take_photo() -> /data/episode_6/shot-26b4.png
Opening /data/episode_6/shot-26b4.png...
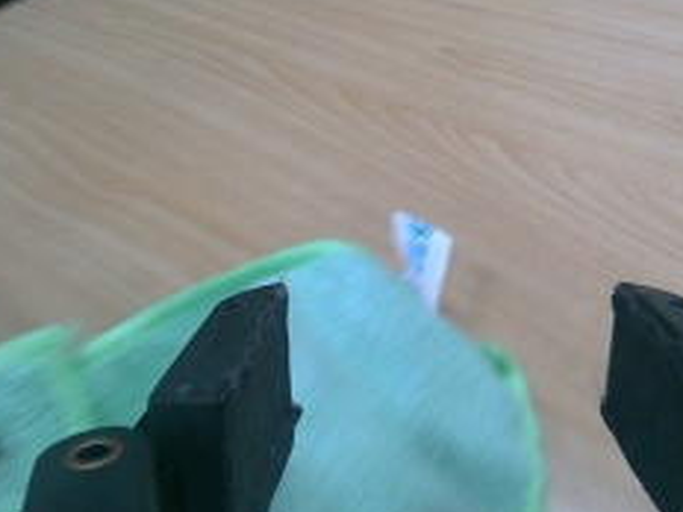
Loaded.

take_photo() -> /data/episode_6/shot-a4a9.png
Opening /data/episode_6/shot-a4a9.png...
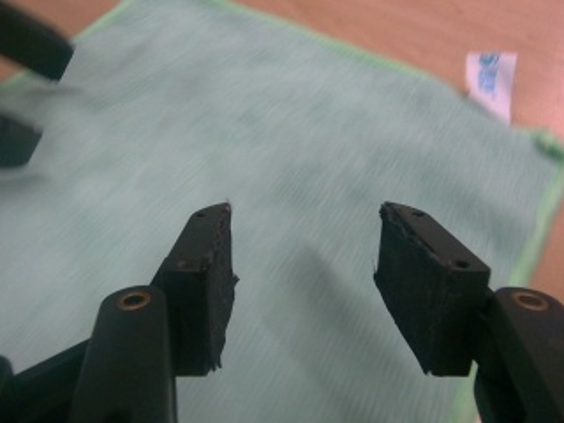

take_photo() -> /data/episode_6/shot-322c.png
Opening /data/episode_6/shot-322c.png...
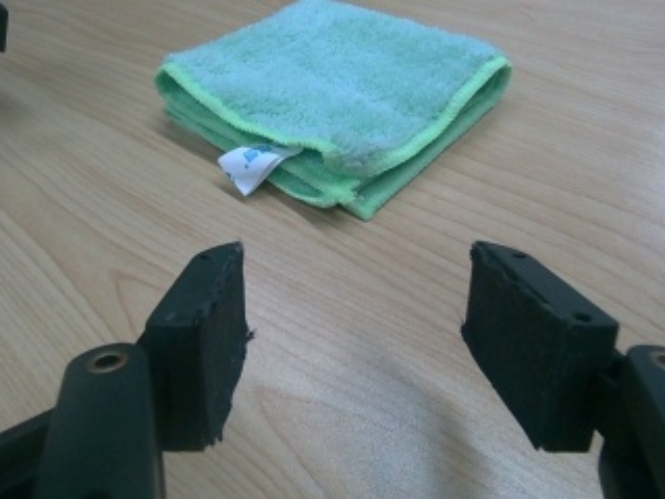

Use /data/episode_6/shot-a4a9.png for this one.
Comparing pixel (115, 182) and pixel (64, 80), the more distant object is pixel (64, 80).
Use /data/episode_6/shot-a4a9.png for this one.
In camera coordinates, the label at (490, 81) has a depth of 7.5 in.
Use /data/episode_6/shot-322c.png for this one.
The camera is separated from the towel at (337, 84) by 8.2 in.
